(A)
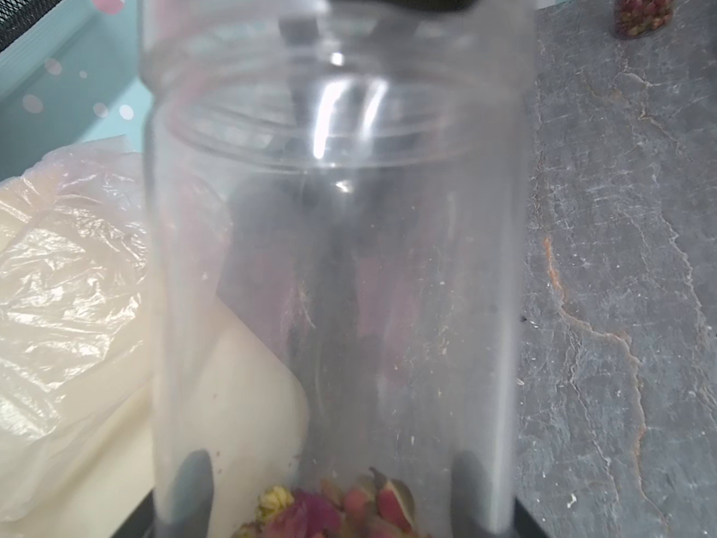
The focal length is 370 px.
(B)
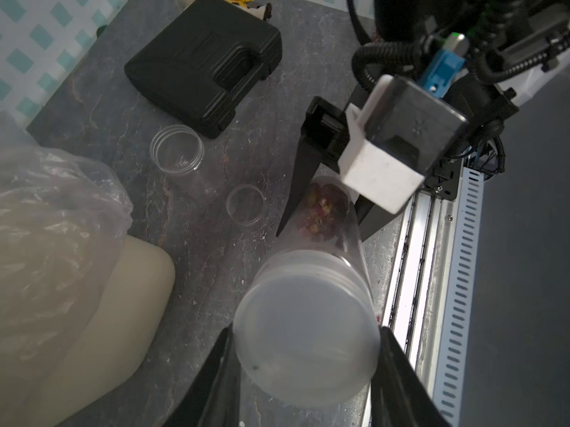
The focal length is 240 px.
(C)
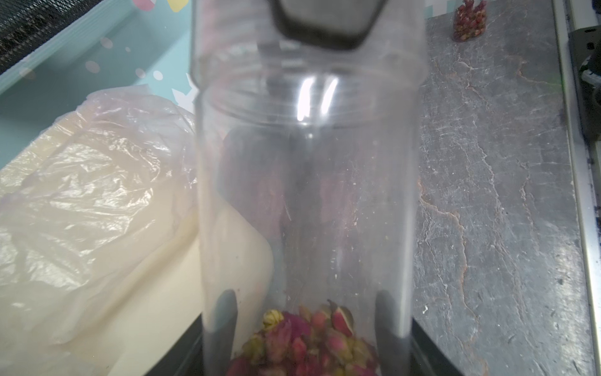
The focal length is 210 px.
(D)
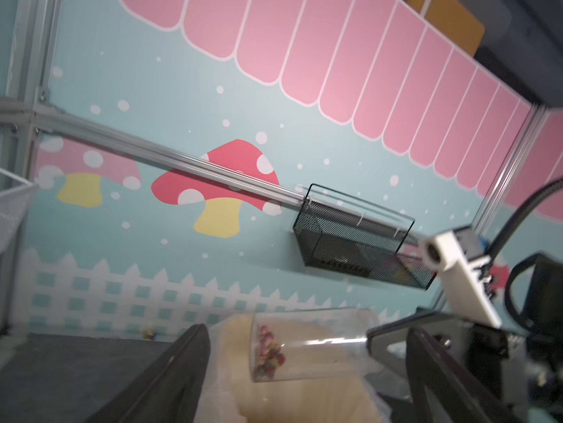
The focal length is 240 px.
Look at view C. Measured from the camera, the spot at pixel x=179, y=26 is 56.5 cm away.
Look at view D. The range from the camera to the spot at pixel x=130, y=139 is 47.7 cm.
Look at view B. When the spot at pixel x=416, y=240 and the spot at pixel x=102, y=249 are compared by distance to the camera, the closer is the spot at pixel x=102, y=249.
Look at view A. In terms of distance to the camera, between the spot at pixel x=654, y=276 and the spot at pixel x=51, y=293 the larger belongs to the spot at pixel x=654, y=276.
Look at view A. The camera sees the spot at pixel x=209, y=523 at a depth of 8.5 cm.
